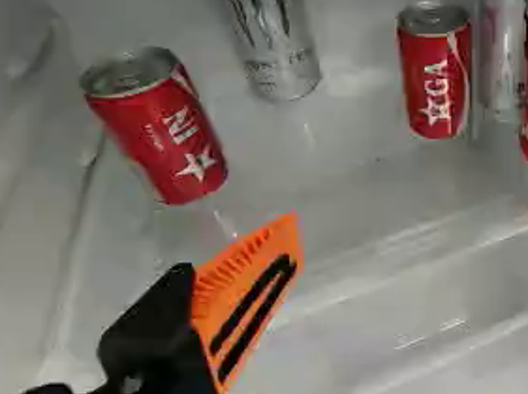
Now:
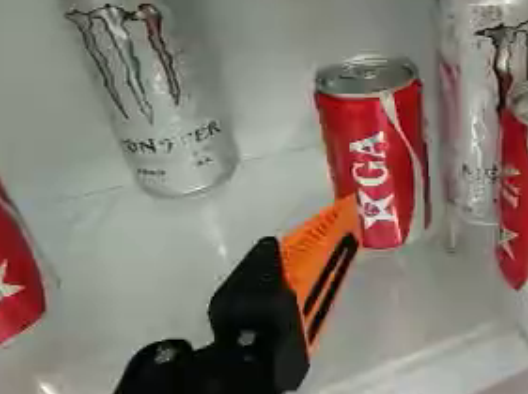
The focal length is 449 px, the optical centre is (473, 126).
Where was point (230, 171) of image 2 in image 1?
[317, 83]
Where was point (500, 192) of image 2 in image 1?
[525, 100]
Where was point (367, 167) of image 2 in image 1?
[435, 83]
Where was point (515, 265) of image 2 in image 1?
out of view
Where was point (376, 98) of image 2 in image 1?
[443, 37]
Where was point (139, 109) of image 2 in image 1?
[263, 40]
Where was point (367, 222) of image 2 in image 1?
[431, 120]
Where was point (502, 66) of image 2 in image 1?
out of view
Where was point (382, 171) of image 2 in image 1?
[445, 86]
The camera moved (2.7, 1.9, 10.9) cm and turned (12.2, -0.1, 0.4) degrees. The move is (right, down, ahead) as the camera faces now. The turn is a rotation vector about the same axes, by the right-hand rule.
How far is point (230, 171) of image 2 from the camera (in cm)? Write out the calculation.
Same point in image 1: (317, 83)
Lens distortion: small
Corrected for the turn = (317, 83) rotated by (-12.2, 0.1, -0.4) degrees = (318, 180)
Shift in x = 318 − 230 = 88 px
Pixels from centre = 318 − 473 = -155 px
Depth = (focal length × move right − pixels from centre × move ahead) ÷ shift = (449 × 2.7 − (-155) × 10.9) ÷ 88 = (1212.3 − (-1689.5)) ÷ 88 = 2901.8 ÷ 88 = 33.0 cm
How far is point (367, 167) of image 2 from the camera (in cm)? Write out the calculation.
Same point in image 1: (435, 83)
Lens distortion: small
Corrected for the turn = (435, 83) rotated by (-12.2, 0.1, -0.4) degrees = (436, 179)
Shift in x = 436 − 367 = 69 px
Pixels from centre = 436 − 473 = -37 px
Depth = (focal length × move right − pixels from centre × move ahead) ÷ shift = (449 × 2.7 − (-37) × 10.9) ÷ 69 = (1212.3 − (-403.3)) ÷ 69 = 1615.6 ÷ 69 = 23.4 cm
